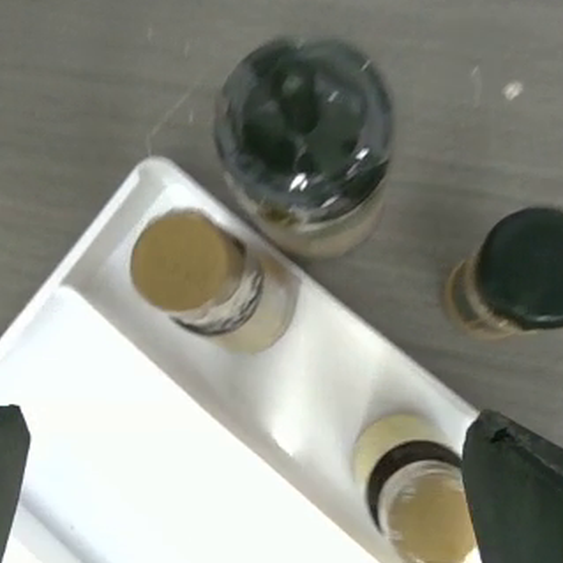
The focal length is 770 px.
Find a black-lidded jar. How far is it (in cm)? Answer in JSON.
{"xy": [306, 99], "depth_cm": 25.7}
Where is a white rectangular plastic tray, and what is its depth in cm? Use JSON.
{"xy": [191, 487], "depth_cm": 36.3}
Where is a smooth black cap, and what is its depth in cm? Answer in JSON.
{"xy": [539, 270], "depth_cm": 25.0}
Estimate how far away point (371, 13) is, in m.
0.37
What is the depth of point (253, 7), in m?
0.38
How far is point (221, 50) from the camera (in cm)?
37.7
